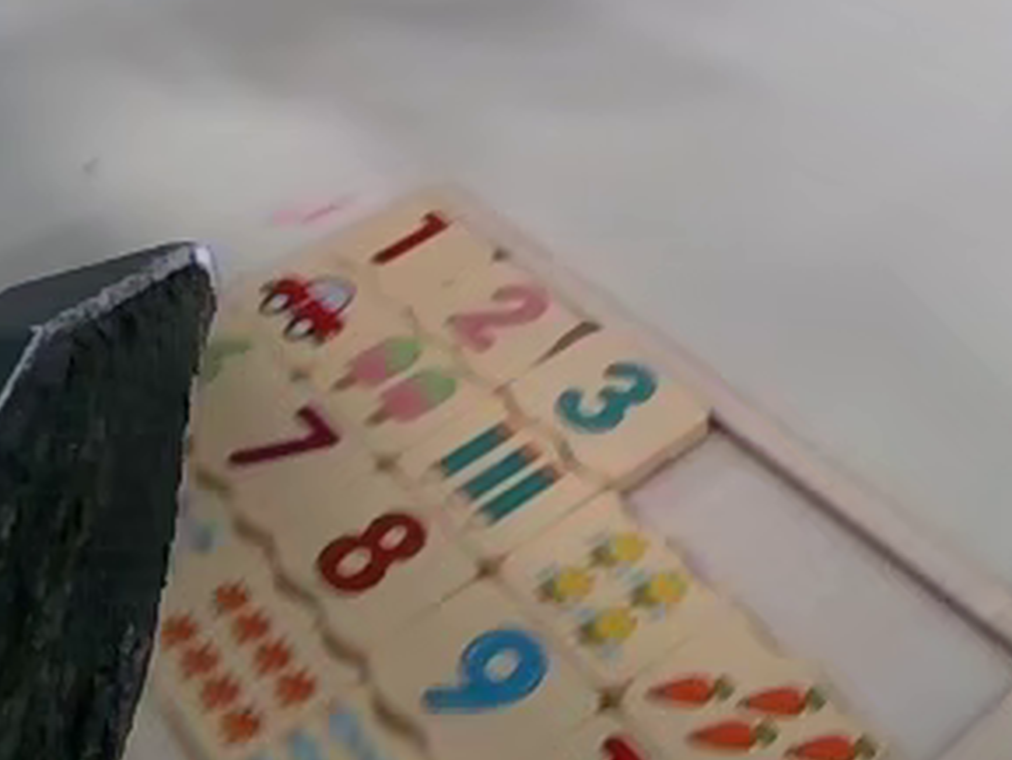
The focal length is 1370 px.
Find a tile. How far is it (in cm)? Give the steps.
Position in the image: (470, 674)
Edges: (416, 734), (543, 636)
Span in the image = √((543 − 416)² + (734 − 636)²) = 160 px
Real span ≈ 2.6 cm
Distance from the camera = focal length × real span ÷ span in the image = 1370 × 2.6 ÷ 160 = 22.3 cm
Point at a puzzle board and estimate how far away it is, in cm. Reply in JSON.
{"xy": [572, 702], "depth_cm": 22.1}
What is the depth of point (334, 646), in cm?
23.7
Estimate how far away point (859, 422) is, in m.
0.265
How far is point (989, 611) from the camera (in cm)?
22.7
